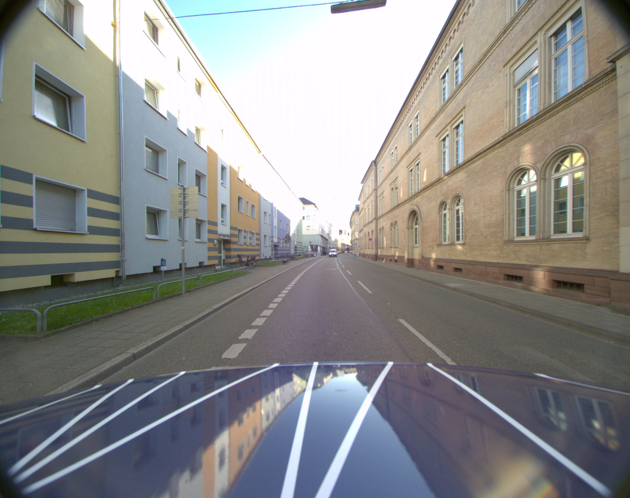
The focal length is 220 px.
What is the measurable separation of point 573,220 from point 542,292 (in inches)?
92.5

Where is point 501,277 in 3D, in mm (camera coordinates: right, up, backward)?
(7415, -1032, -8851)

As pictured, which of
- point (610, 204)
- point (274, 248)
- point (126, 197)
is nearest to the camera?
point (610, 204)

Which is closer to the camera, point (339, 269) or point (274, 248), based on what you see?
point (339, 269)

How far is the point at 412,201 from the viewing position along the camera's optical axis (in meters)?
18.3

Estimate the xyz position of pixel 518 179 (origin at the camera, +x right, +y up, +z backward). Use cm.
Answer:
(763, 269, -834)

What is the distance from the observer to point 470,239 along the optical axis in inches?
430

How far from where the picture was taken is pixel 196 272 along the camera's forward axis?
12.8 meters

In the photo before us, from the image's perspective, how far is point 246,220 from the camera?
65.7ft

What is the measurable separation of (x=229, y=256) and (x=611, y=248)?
18017 mm

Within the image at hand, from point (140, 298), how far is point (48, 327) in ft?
9.08

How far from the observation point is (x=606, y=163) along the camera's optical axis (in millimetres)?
5589

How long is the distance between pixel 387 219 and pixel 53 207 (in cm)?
2552

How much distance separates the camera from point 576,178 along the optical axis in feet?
21.3

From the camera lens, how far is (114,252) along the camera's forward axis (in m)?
7.61

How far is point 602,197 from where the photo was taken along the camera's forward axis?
18.5 feet

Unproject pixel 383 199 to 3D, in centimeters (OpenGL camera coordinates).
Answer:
(871, 674, -2859)

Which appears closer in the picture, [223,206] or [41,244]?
[41,244]

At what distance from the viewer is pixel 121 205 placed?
7802 millimetres

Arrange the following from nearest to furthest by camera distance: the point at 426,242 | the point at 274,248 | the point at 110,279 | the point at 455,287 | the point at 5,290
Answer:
the point at 5,290 < the point at 110,279 < the point at 455,287 < the point at 426,242 < the point at 274,248

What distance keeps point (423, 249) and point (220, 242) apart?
589 inches

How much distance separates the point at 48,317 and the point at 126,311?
125cm

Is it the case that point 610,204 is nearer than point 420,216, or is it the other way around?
point 610,204
